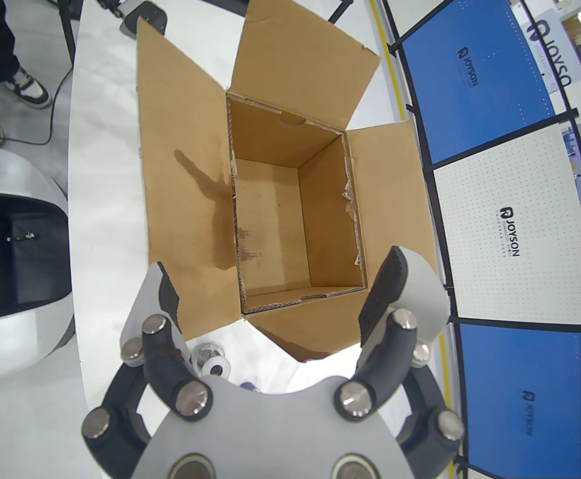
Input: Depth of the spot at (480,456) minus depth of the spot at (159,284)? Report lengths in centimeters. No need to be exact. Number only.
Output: 185
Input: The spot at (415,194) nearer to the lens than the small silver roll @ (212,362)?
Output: No
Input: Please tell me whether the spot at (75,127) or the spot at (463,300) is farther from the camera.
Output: spot at (463,300)
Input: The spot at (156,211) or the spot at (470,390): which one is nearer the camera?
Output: spot at (156,211)
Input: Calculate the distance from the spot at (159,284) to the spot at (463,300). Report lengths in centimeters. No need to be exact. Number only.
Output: 259
